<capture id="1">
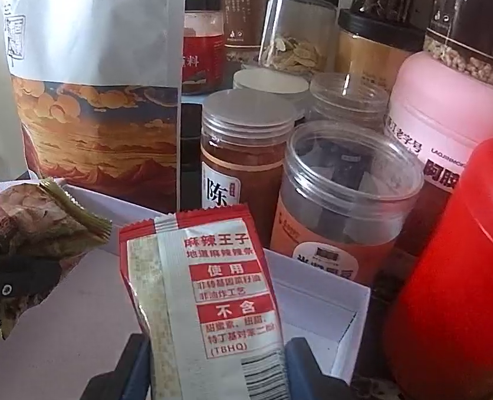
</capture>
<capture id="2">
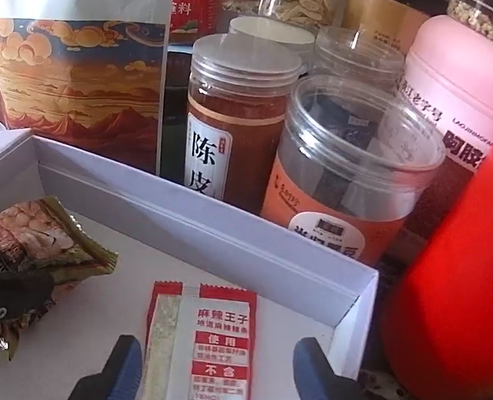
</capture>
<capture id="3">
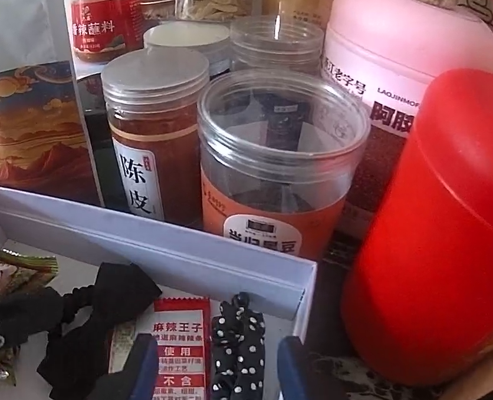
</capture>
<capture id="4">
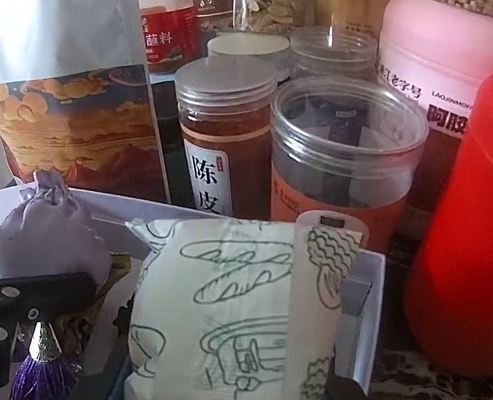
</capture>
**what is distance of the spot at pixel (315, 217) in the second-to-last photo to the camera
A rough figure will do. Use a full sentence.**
The spot at pixel (315, 217) in the second-to-last photo lies at roughly 17 cm from the camera.

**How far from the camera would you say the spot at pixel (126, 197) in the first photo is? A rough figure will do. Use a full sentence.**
Seen from the camera, the spot at pixel (126, 197) in the first photo lies at a depth of 25 cm.

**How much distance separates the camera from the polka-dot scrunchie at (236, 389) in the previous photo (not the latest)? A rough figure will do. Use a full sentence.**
The camera sees the polka-dot scrunchie at (236, 389) in the previous photo (not the latest) at a depth of 15 cm.

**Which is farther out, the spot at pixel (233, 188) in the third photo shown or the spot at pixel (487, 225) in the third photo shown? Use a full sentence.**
Measured from the camera, the farther of the spot at pixel (233, 188) in the third photo shown and the spot at pixel (487, 225) in the third photo shown is the spot at pixel (233, 188) in the third photo shown.

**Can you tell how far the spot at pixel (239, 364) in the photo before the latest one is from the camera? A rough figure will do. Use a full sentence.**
The distance between the camera and the spot at pixel (239, 364) in the photo before the latest one comes out to 16 cm.

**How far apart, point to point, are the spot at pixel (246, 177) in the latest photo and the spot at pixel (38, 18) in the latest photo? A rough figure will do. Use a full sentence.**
The segment joining the spot at pixel (246, 177) in the latest photo and the spot at pixel (38, 18) in the latest photo has a length of 16 cm.

